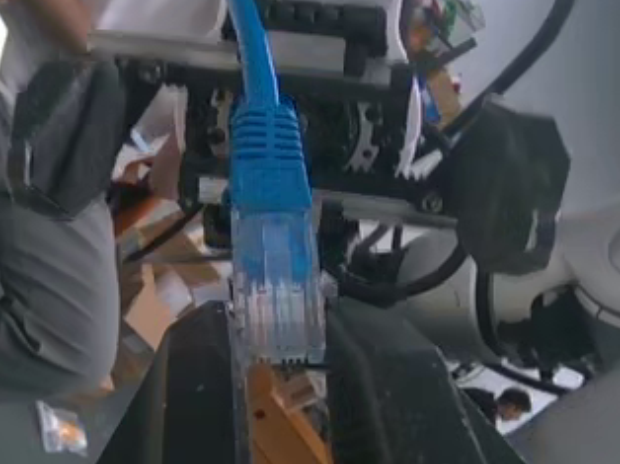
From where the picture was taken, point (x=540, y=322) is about 35 cm away.
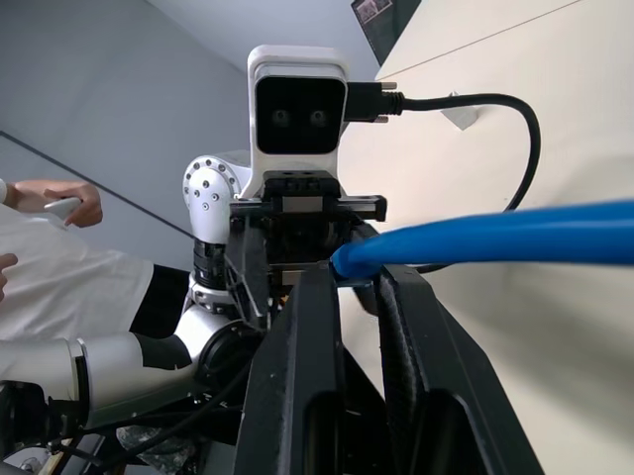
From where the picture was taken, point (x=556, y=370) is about 21 cm away.
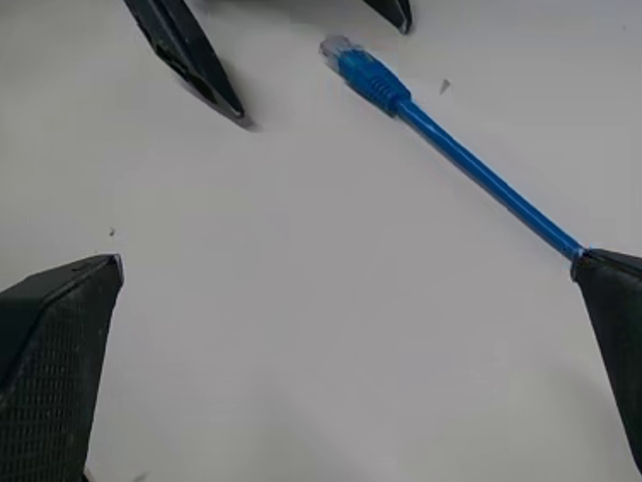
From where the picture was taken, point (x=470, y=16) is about 25 cm away.
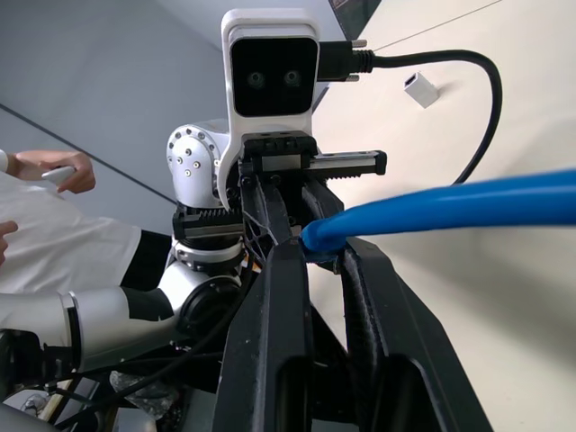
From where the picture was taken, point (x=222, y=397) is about 6 cm away.
